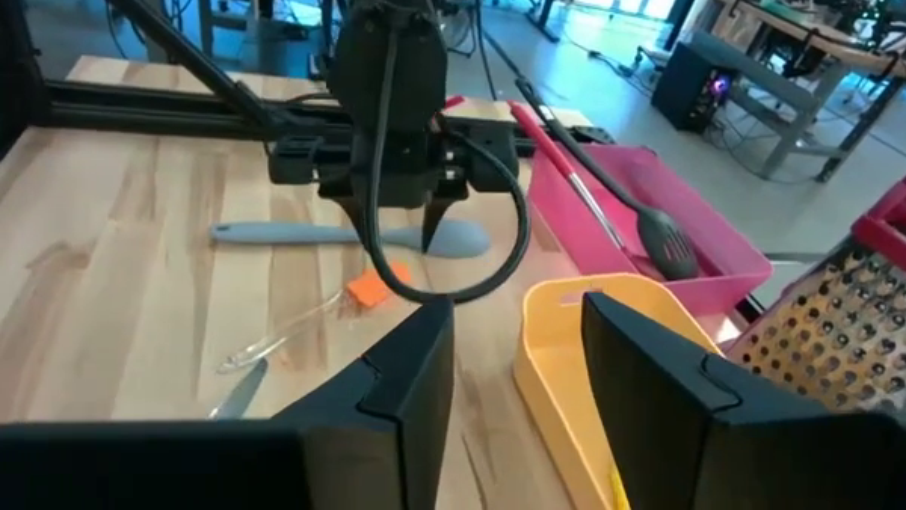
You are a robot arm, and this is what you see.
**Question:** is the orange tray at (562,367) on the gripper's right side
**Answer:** Yes.

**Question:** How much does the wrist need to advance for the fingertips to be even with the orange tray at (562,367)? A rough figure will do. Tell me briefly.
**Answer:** Roughly 0.26 metres.

